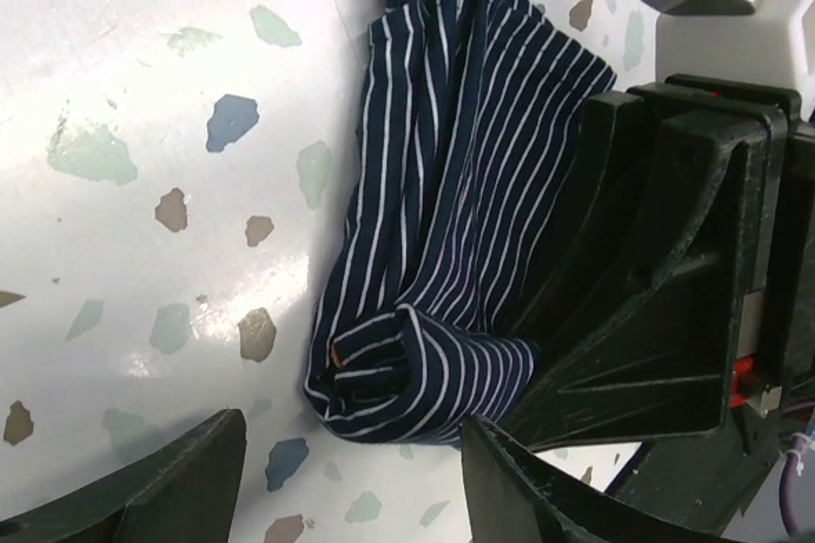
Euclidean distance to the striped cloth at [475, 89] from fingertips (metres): 0.119
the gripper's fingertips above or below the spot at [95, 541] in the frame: above
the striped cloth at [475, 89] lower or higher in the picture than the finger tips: higher
